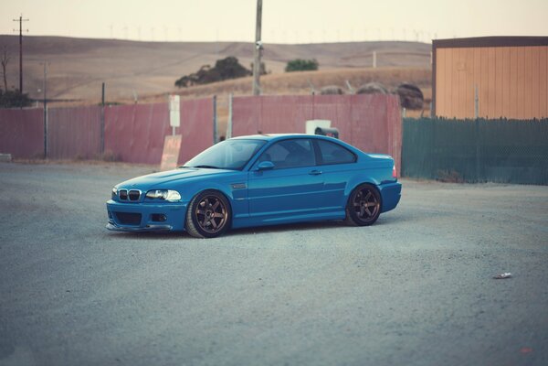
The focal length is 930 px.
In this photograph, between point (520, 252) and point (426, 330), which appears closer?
point (426, 330)

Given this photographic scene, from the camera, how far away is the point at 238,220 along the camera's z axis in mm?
12617

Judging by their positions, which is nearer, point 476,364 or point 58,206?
point 476,364

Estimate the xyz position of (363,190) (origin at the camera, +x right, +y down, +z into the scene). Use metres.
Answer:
(1.34, 0.12, 13.91)

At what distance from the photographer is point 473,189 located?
22.3 meters

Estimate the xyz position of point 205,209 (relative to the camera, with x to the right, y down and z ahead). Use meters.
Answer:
(-0.91, 0.36, 12.37)

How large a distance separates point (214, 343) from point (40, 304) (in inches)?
85.2

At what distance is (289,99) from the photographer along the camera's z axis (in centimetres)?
2948

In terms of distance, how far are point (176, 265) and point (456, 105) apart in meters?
25.2

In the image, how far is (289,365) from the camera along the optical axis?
19.3 feet

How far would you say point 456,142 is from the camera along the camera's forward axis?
82.3 feet

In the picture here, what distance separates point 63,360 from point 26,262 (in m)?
4.49

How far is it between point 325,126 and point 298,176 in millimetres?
13868

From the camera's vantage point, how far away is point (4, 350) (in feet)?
20.9

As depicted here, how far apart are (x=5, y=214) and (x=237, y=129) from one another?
15.6 m

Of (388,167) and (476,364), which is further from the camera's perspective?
(388,167)

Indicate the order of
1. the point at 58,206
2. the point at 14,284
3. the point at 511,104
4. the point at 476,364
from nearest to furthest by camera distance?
1. the point at 476,364
2. the point at 14,284
3. the point at 58,206
4. the point at 511,104

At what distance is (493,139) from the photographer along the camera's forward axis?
24.5m

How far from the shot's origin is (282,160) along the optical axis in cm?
1326

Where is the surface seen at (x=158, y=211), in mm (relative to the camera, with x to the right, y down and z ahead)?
(-1517, 378, 12172)

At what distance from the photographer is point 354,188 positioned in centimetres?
1375

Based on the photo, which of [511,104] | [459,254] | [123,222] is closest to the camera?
[459,254]

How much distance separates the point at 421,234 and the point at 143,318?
20.3ft
